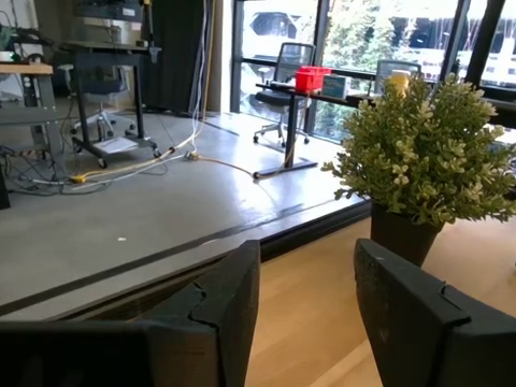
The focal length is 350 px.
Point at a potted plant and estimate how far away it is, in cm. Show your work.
Pixel: (427, 161)
Edge pixels: (372, 217), (494, 108)
Span in pixels = sqrt((494 - 372)^2 + (217 - 108)^2) = 164 px
True span: about 15.8 cm
Depth = focal length * true span / span in pixels = 350 * 15.8 / 164 = 33.7 cm
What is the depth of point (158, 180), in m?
2.408
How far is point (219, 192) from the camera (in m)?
2.311
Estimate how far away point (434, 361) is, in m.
0.062
